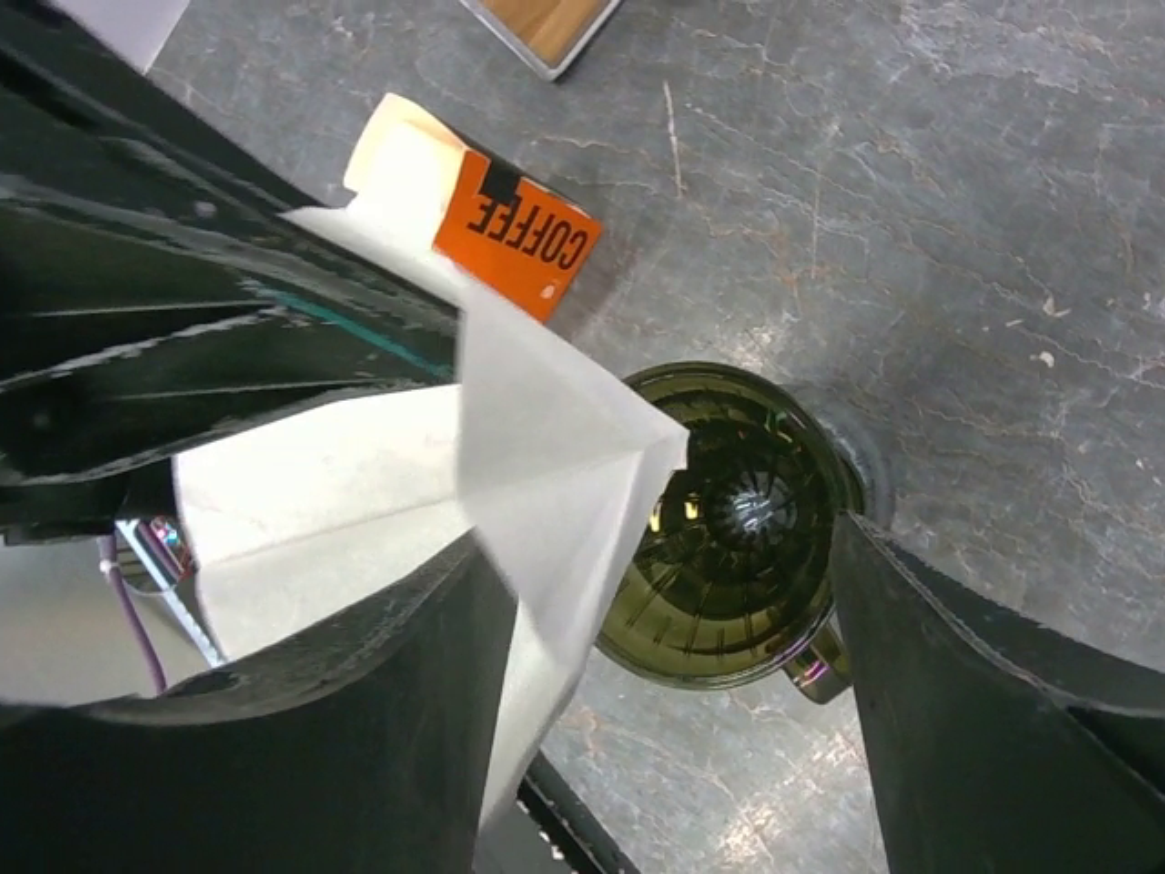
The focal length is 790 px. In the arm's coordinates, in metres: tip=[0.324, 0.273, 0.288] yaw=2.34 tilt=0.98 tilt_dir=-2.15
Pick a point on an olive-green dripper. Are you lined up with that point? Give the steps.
Olive-green dripper: pixel (743, 548)
Where the gripper would land if lowered straight down: (674, 531)
Gap right in the picture ≈ -0.029 m, ignoring height (the point only appears right of the landing spot because of the viewpoint)
Gap up in the picture ≈ -0.017 m
Picture right, in the arm's axes = (cos(yaw), sin(yaw)) = (cos(2.34), sin(2.34)) = (-0.696, 0.718)
Picture up, in the arm's axes = (-sin(yaw), cos(yaw)) = (-0.718, -0.696)
Move = gap right · picture right + gap up · picture up = -0.029 · (-0.696, 0.718) + (-0.017) · (-0.718, -0.696) = (0.032, -0.009) m
Target = tip + move = (0.324, 0.273) + (0.032, -0.009) = (0.356, 0.264) m
Distance to move = √(0.032² + (-0.009)²) = 0.033 m
Lined up (within 0.02 m)? 0.033 ≥ 0.02, so no
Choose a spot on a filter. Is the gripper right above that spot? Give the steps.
Filter: pixel (525, 457)
Where the gripper would land if lowered straight down: (674, 531)
Gap right in the picture ≈ -0.021 m
Gap up in the picture ≈ 0.014 m
Picture right, in the arm's axes = (cos(yaw), sin(yaw)) = (cos(2.34), sin(2.34)) = (-0.696, 0.718)
Picture up, in the arm's axes = (-sin(yaw), cos(yaw)) = (-0.718, -0.696)
Move = gap right · picture right + gap up · picture up = -0.021 · (-0.696, 0.718) + 0.014 · (-0.718, -0.696) = (0.005, -0.025) m
Target = tip + move = (0.324, 0.273) + (0.005, -0.025) = (0.329, 0.248) m
Distance to move = √(0.005² + (-0.025)²) = 0.025 m
Lined up (within 0.02 m)? 0.025 ≥ 0.02, so no
